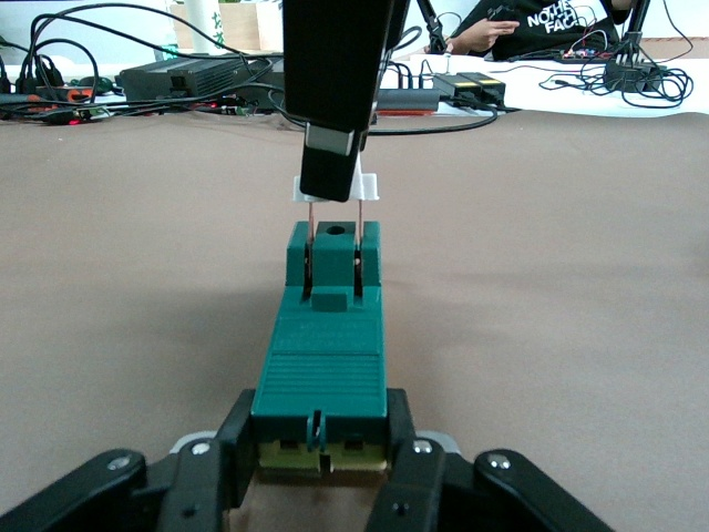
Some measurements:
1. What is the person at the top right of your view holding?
The person is holding a dark smartphone.
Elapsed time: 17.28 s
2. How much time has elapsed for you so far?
17.28 s have elapsed.
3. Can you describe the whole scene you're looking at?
My dark gripper is holding a green plastic part with a yellowish base over a plain brownish-grey surface, and a black bar with a white piece and thin metal prongs is at the part's far end. Behind it is a clutter of black cables and electronic boxes. At the top right, someone in a dark top is holding a phone.
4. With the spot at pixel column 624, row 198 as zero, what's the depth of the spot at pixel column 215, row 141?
15.9 cm
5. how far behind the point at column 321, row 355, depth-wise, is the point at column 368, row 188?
4.8 cm
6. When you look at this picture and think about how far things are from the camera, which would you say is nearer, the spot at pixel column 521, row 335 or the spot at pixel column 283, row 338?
the spot at pixel column 283, row 338
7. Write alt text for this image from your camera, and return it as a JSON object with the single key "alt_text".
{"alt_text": "Robot gripper holding a green plastic part near two thin metal prongs, with cables and electronics in the background"}
